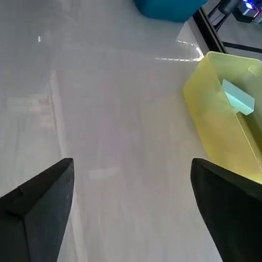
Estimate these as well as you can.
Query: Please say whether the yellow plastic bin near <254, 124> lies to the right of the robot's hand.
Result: yes
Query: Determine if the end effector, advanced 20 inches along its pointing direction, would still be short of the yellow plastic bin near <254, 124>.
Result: no
